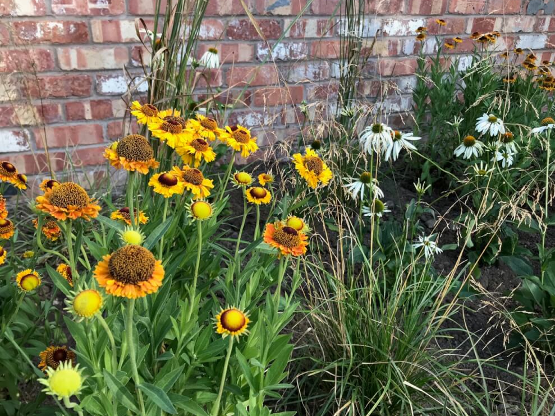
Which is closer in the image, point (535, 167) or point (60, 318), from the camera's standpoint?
point (60, 318)

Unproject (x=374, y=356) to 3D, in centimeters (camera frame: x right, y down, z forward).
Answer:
(28, 43, 136)

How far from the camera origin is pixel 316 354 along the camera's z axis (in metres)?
1.50

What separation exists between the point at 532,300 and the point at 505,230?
395 millimetres

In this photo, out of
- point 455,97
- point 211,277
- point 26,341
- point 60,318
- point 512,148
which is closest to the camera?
point 26,341

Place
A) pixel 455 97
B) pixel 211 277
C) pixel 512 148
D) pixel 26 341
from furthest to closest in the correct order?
1. pixel 455 97
2. pixel 512 148
3. pixel 211 277
4. pixel 26 341

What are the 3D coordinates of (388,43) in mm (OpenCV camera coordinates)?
(667, -993, 2846)

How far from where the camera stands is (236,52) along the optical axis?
7.95 ft

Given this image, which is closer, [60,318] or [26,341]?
[26,341]

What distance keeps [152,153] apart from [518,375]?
42.1 inches

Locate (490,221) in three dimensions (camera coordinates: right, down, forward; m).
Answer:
(0.92, 0.06, 2.04)

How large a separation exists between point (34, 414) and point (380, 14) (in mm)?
2592

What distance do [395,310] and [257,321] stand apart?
46cm

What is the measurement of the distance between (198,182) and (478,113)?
6.47 ft

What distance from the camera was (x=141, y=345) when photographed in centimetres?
104

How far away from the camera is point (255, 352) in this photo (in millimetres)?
1020

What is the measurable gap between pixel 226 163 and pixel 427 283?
4.11 ft

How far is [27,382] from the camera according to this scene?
132 centimetres

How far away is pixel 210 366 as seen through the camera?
1.05m

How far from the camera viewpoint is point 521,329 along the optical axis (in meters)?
1.55

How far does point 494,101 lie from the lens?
1939mm

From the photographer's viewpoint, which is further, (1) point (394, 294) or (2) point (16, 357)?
(1) point (394, 294)

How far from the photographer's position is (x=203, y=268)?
1328 millimetres
